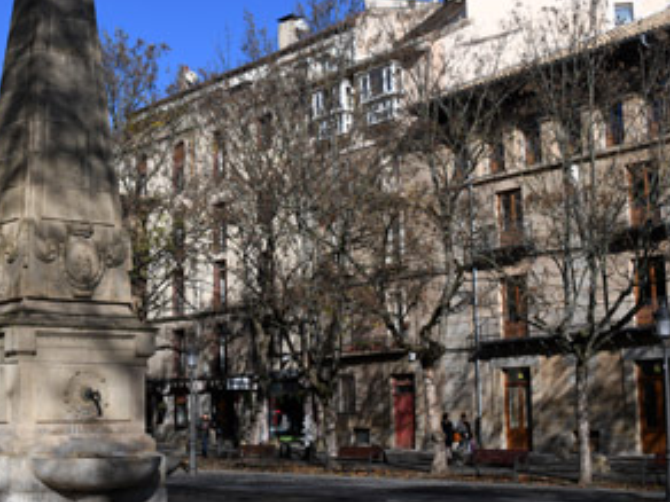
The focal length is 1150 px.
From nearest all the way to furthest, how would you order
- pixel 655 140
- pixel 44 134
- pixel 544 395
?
pixel 44 134 < pixel 655 140 < pixel 544 395

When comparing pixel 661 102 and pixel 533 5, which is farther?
pixel 533 5

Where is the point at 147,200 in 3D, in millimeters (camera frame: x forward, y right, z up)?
(34757, -5687, 1536)

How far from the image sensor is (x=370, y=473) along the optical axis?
2985 cm

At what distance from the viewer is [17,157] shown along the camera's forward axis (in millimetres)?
12129

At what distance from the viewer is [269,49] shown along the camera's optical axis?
106 ft

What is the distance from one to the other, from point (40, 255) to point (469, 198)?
21516 mm

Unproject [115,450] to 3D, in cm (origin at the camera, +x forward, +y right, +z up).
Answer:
(1159, -222, -203)

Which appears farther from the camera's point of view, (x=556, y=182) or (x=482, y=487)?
(x=556, y=182)

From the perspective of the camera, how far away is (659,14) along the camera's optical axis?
36755mm

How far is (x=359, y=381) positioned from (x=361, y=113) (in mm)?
14261

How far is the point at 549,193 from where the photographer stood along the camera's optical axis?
3072 cm

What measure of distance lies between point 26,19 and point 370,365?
3069 cm

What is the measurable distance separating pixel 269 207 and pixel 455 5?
1609 centimetres

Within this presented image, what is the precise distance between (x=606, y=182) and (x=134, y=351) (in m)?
20.5

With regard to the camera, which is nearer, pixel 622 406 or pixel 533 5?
pixel 622 406

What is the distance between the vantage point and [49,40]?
40.5 ft

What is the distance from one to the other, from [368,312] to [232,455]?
453 inches

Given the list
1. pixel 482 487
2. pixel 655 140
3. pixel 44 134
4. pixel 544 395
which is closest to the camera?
pixel 44 134

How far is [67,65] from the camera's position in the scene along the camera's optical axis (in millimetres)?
12436

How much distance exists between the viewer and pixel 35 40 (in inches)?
485

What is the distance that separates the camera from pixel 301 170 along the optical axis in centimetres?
3018

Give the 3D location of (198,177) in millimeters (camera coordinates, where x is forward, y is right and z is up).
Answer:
(35476, -4221, 2275)
